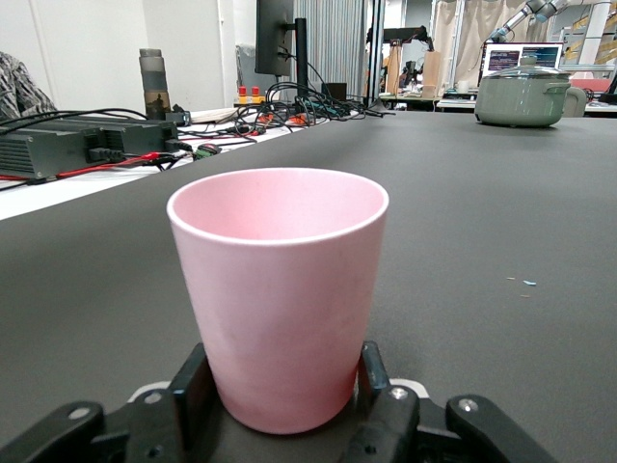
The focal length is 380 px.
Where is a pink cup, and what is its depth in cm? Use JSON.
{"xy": [280, 245], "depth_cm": 9.2}
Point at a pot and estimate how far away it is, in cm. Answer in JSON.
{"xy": [523, 95], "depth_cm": 103.7}
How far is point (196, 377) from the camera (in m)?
0.131
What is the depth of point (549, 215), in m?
0.363
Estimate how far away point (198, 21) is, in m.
2.457
